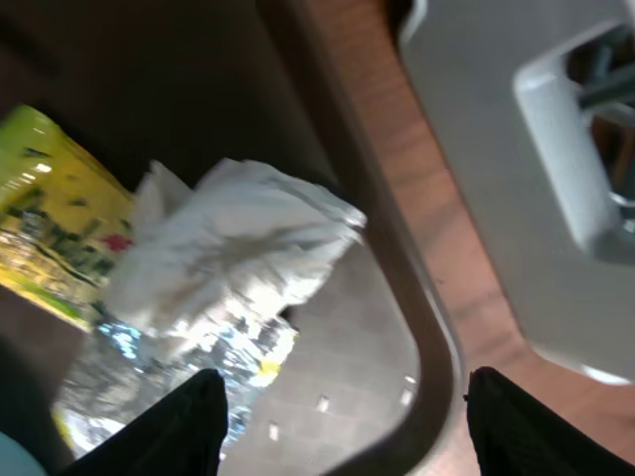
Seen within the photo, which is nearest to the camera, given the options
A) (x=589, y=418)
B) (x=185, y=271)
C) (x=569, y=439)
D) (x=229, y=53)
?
(x=569, y=439)

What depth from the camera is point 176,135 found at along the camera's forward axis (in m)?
0.165

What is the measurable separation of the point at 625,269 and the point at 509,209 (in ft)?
0.153

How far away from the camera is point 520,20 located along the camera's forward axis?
0.368ft

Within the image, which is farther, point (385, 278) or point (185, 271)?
point (385, 278)

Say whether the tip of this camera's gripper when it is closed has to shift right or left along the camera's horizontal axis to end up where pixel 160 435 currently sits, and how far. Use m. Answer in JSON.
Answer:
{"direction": "left", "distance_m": 0.029}

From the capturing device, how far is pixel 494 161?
152mm

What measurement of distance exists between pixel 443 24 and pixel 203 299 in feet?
0.397

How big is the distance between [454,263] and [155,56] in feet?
0.481

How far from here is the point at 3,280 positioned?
153 millimetres

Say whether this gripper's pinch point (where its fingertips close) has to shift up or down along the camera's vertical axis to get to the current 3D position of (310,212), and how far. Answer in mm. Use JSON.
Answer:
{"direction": "up", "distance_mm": 43}

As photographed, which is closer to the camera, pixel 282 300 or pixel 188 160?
pixel 282 300

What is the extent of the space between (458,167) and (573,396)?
0.424ft

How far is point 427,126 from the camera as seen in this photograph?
7.14 inches

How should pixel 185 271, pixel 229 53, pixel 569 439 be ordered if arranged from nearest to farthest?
pixel 569 439 < pixel 185 271 < pixel 229 53

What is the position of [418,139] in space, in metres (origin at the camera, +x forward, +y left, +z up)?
(0.181, -0.043, 0.042)

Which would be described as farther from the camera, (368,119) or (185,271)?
(368,119)

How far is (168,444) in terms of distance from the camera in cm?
6.9

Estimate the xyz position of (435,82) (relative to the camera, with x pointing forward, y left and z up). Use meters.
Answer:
(0.161, -0.045, 0.059)

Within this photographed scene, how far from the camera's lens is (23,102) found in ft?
0.516

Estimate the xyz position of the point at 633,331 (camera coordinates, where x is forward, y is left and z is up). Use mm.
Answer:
(127, -98, -29)

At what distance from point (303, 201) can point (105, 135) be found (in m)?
0.078

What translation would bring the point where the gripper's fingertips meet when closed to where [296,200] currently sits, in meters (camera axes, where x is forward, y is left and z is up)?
(0.053, 0.012, 0.047)

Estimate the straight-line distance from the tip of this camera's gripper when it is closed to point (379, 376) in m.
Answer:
0.095

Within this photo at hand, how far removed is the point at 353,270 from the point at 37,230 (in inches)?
4.55

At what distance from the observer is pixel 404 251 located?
0.168 meters

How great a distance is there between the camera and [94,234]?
6.15 inches
